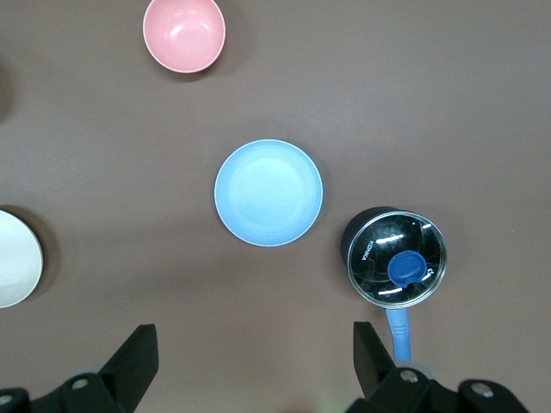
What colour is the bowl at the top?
Pink
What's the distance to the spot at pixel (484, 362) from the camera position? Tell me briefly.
Estimated at 27.1 inches.
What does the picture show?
A pink bowl, a light blue plate, part of a white round dish and a lidded pan sit on a grey-brown surface, with black gripper jaws at the bottom edge.
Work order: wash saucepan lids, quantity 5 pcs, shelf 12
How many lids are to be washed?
5 pcs
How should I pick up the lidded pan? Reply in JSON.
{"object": "lidded pan", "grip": "long handle", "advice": "keep it level so the lid doesn't slide off"}
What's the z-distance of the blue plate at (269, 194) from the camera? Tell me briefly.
That's 24.8 inches.
